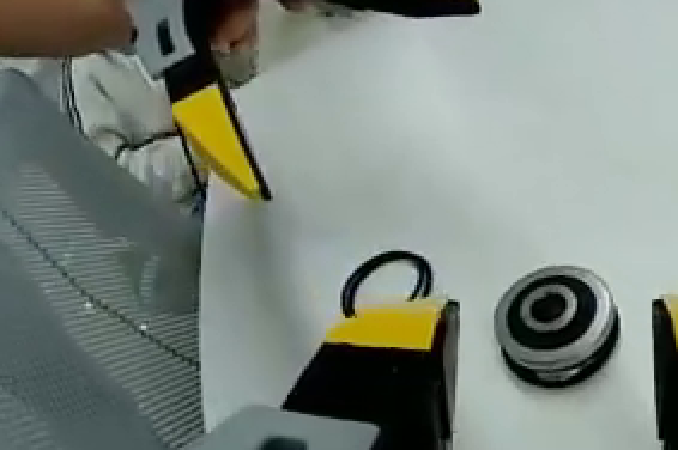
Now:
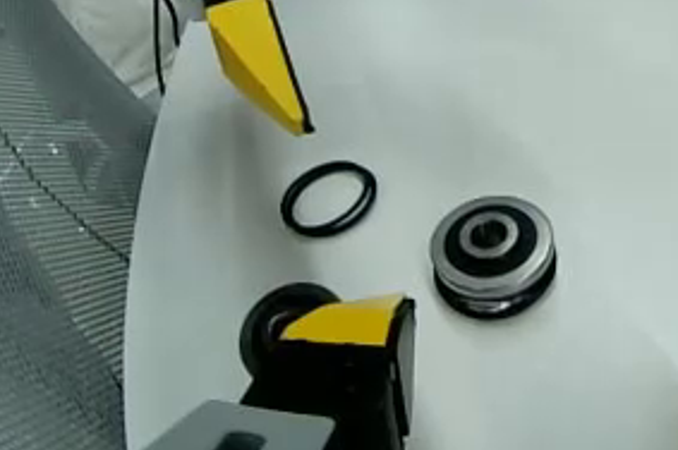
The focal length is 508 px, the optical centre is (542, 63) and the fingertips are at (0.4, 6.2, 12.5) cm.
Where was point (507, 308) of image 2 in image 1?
[575, 375]
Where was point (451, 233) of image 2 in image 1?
[512, 310]
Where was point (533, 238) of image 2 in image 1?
[592, 304]
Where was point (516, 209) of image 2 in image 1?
[572, 278]
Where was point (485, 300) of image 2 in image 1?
[553, 371]
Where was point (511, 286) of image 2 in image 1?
[577, 354]
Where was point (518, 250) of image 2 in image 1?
[579, 318]
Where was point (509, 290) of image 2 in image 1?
[575, 359]
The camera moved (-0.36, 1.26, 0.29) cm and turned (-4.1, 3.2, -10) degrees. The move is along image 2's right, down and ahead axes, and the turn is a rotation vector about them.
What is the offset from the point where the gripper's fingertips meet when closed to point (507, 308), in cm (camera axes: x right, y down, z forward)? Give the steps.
Match in image 1: (575, 375)
Lens distortion: too large to triangulate
Depth by eye: about 15.0 cm
Right of the camera: about -1.1 cm
Down from the camera: about 7.9 cm
From the fingertips = (right, down, depth) - fingertips = (-1.1, 7.9, 15.0) - (0.4, 6.2, 12.5) = (-1.5, 1.7, 2.5) cm
Would the fingertips close on that exact spot? no
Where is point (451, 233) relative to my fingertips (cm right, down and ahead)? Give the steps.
Match in image 1: (512, 310)
Lens distortion: too large to triangulate
Depth by eye: about 16.7 cm
Right of the camera: about -3.1 cm
Down from the camera: about 5.9 cm
From the fingertips = (right, down, depth) - fingertips = (-3.1, 5.9, 16.7) - (0.4, 6.2, 12.5) = (-3.5, -0.3, 4.2) cm
Would the fingertips close on that exact spot? no
